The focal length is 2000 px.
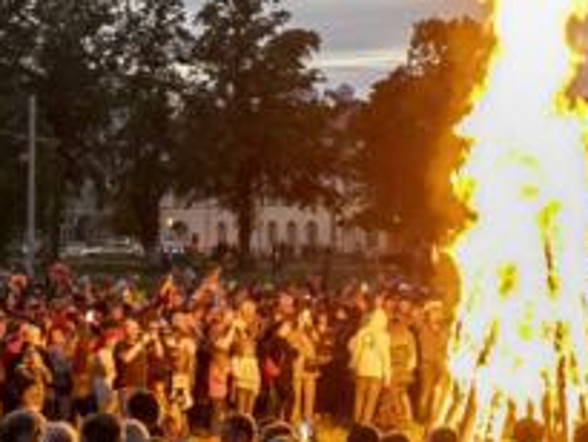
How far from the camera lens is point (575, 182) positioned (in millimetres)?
16602

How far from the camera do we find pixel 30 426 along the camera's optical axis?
911 cm

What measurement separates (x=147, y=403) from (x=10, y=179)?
162 ft

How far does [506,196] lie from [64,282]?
2073cm

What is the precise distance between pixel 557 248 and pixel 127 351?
5.28 metres

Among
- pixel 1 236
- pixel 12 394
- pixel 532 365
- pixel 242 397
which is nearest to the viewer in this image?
pixel 532 365

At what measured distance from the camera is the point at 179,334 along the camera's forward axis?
841 inches

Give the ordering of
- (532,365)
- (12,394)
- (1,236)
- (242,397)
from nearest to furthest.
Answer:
(532,365) < (12,394) < (242,397) < (1,236)

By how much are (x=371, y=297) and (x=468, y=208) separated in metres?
8.65

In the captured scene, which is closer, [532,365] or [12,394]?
[532,365]

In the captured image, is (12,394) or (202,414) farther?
(202,414)

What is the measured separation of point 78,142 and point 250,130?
600cm

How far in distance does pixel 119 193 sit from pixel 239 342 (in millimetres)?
48715

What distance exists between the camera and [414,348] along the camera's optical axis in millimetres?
22054

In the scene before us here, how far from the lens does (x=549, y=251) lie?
1612 cm

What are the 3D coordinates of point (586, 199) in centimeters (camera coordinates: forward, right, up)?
(1689, 248, 18)

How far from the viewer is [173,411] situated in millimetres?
19322

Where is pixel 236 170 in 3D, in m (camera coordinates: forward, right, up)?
(68.92, -1.93, 1.71)

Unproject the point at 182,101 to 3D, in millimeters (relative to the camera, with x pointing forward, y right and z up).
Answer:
(68862, -3764, 4044)

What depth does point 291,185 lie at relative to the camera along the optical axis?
70.7 metres

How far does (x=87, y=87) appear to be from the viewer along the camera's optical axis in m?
67.2

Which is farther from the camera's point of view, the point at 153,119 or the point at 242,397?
the point at 153,119

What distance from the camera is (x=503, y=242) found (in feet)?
53.1
